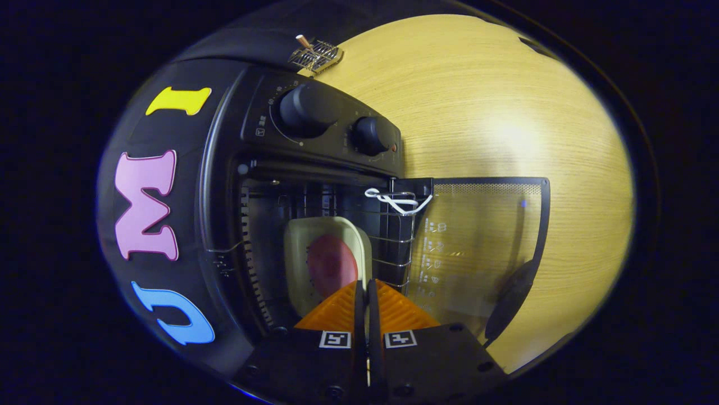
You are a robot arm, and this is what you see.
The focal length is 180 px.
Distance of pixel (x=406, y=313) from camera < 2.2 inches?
no
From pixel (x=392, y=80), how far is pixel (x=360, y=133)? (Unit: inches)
7.9 inches
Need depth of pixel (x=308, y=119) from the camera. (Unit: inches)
3.0 inches
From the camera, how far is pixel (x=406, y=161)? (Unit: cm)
22.1 centimetres
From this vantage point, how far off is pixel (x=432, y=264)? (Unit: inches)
7.8 inches
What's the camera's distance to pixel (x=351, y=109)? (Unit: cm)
11.5 centimetres
